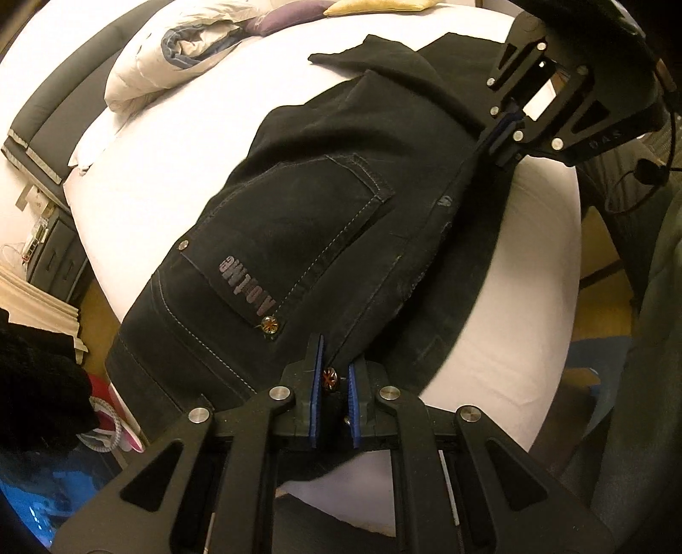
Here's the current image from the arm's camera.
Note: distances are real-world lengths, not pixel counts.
The direct distance between the spot at pixel (278, 423) and the spot at pixel (264, 76) works out to 79.7 centimetres.
The estimated depth of the spot at pixel (264, 76) from the camera is 55.6 centimetres.
Between the spot at pixel (278, 423) and the spot at pixel (172, 124), the one that comes first in depth is the spot at pixel (278, 423).
